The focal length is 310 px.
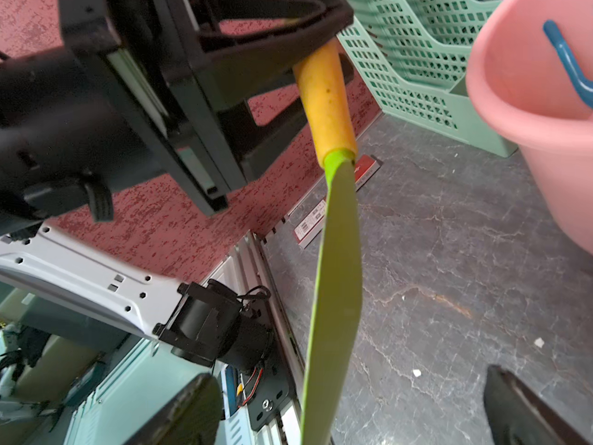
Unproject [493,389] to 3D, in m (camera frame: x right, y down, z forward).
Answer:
(0.058, 0.046, 0.085)

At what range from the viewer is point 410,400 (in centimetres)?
29.4

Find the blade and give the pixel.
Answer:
(335, 277)

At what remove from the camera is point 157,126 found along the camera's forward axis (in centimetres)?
12.6

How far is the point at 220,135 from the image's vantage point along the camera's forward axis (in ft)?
0.43

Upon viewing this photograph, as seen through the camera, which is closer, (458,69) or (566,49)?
(566,49)

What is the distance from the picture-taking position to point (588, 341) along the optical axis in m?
0.21

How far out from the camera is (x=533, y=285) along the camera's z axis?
262mm

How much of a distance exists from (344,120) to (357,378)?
302 mm

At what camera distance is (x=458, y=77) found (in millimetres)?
457

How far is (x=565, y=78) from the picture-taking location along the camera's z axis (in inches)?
8.82

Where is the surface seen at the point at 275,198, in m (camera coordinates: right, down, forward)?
(-0.043, -0.054, 0.738)

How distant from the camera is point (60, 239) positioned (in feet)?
1.26

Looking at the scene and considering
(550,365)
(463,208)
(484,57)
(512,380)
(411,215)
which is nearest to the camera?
(512,380)

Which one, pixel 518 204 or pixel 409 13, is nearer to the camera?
pixel 518 204

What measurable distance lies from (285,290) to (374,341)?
207mm

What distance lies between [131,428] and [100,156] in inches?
26.15

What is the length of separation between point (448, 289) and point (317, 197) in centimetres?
33.8
